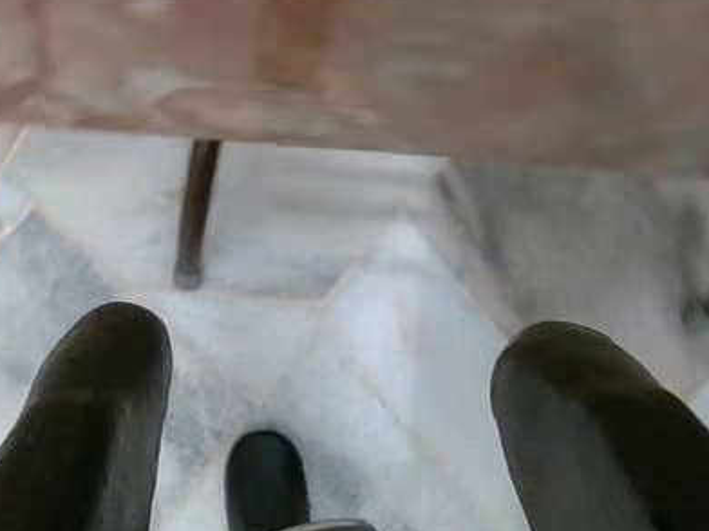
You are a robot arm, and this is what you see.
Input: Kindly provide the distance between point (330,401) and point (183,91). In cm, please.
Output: roughly 36.8 centimeters
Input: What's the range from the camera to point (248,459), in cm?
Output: roughly 59.9 centimeters
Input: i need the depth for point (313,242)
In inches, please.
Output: roughly 25.3 inches
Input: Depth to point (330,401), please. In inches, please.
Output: roughly 24.8 inches
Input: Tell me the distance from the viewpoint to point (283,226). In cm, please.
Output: roughly 64.0 centimeters
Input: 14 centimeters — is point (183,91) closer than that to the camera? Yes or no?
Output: no
